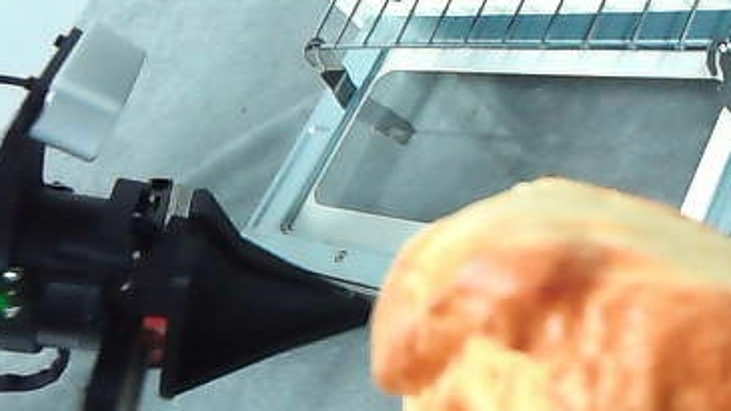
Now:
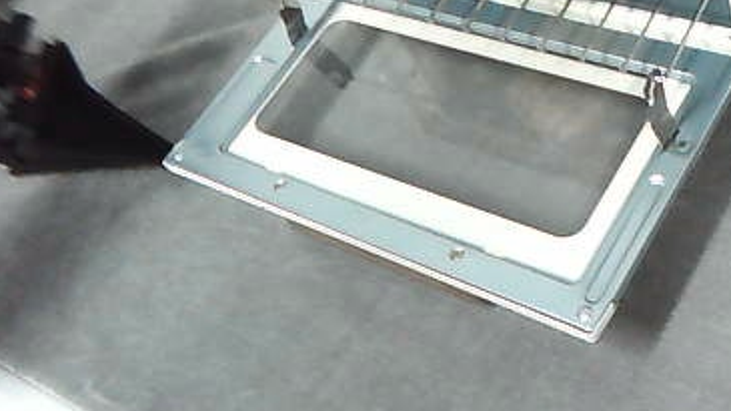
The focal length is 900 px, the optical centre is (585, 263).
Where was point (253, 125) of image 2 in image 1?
[312, 199]
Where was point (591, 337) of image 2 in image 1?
hidden
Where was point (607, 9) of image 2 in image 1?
out of view
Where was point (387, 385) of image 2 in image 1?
out of view
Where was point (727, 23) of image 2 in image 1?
out of view
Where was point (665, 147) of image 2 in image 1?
out of view
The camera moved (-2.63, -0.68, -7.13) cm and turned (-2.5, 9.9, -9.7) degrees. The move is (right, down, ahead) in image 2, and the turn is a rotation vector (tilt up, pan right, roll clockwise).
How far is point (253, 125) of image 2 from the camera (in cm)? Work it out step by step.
Match in image 1: (312, 199)
Lens distortion: small
Corrected for the turn = (312, 199) rotated by (2.5, -9.9, 9.7) degrees = (149, 91)
Parallax in x = 149 - 253 = -104 px
Pixels from centre = 149 - 585 = -436 px
Depth = (focal length * move right - pixels from centre * move ahead) / parallax = (900 * (-2.63) - (-436) * (-7.13)) / (-104) = (-2367 - 3108.68) / (-104) = -5475.68 / (-104) = 52.7 cm
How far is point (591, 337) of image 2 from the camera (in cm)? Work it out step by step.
Match in image 1: hidden, so can't triangulate
Estimated depth ≈ 40.6 cm
